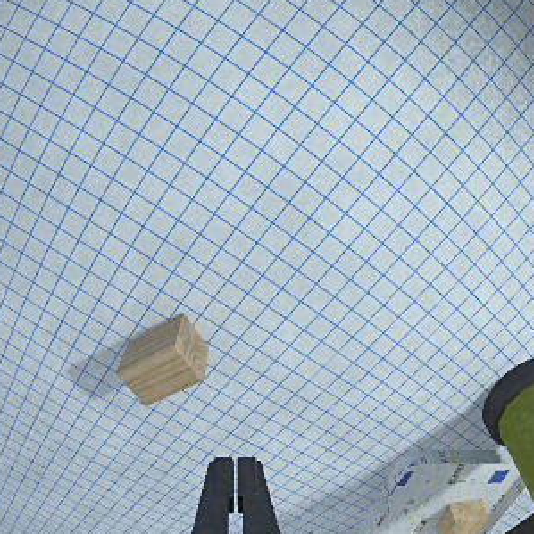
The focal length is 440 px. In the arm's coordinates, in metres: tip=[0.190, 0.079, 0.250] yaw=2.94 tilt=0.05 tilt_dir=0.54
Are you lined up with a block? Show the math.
Block: at (165, 361)
Going straight down, the gripper lands at: (242, 258)
Offset right in the picture ≈ -0.046 m
Offset up in the picture ≈ -0.051 m
Picture right, in the arm's axes = (cos(yaw), sin(yaw)) = (cos(2.94), sin(2.94)) = (-0.980, 0.200)
Picture up, in the arm's axes = (-sin(yaw), cos(yaw)) = (-0.200, -0.980)
Move = offset right × picture right + offset up × picture up = -0.046 × (-0.980, 0.200) + (-0.051) × (-0.200, -0.980) = (0.055, 0.041) m
New position = tip + move = (0.190, 0.079) + (0.055, 0.041) = (0.245, 0.120) m
Distance to move = √(0.055² + 0.041²) = 0.069 m
Lined up (within 0.02 m)? 0.069 ≥ 0.02, so no
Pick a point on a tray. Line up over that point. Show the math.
Tray: at (429, 500)
Going straight down, the gripper lands at: (242, 258)
Offset right in the picture ≈ 0.195 m
Offset up in the picture ≈ -0.256 m
Picture right, in the arm's axes = (cos(yaw), sin(yaw)) = (cos(2.94), sin(2.94)) = (-0.980, 0.200)
Picture up, in the arm's axes = (-sin(yaw), cos(yaw)) = (-0.200, -0.980)
Move = offset right × picture right + offset up × picture up = 0.195 × (-0.980, 0.200) + (-0.256) × (-0.200, -0.980) = (-0.140, 0.290) m
New position = tip + move = (0.190, 0.079) + (-0.140, 0.290) = (0.050, 0.369) m
Distance to move = √((-0.140)² + 0.290²) = 0.322 m
Lined up before the move (within 0.02 m)? 0.322 ≥ 0.02, so no
